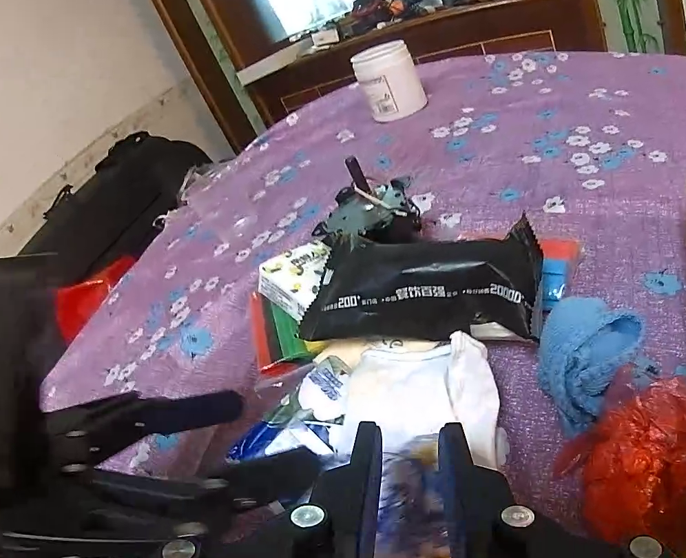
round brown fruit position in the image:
Not in the image
lens-to-purple flowered table near x=549, y=151 distance:
35.6 cm
viewer distance to the surface at x=392, y=76:
54.5 cm
